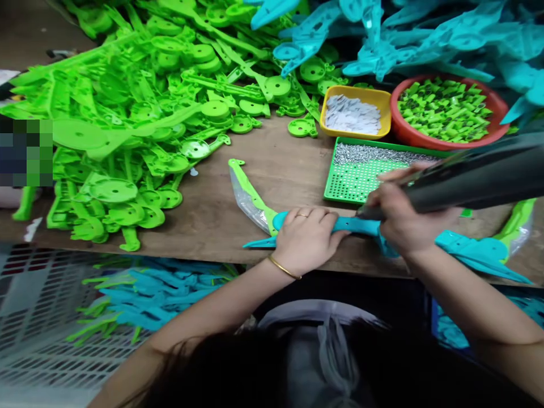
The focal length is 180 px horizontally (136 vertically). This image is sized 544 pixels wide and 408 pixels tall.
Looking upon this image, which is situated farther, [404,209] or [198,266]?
[198,266]

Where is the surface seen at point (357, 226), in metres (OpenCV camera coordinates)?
(0.137, 0.048, 0.274)

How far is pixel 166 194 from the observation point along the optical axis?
34.9cm

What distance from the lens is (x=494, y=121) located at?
0.237 m

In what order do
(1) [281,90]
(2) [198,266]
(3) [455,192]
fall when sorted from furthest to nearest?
1. (2) [198,266]
2. (1) [281,90]
3. (3) [455,192]

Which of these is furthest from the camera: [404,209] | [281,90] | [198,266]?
[198,266]

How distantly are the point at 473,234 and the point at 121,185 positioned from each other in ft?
1.899

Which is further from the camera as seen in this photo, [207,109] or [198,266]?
[198,266]

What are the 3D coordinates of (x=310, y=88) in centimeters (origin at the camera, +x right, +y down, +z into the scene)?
(7.3, -28.9, 34.0)

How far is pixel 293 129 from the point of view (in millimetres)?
343

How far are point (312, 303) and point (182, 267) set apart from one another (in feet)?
2.193

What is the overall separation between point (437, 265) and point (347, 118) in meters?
0.321

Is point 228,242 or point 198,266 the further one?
point 198,266

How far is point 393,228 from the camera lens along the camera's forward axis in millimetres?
151

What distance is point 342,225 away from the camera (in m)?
0.275

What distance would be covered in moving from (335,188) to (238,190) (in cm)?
16.4

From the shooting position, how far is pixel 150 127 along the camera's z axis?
0.952 feet

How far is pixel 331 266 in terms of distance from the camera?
0.292m

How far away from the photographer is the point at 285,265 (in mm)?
226

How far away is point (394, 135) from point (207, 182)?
1.164ft

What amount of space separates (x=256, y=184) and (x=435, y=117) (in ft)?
1.152

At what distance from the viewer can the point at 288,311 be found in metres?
0.348

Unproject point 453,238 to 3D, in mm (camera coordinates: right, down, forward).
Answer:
(293, 75, 246)
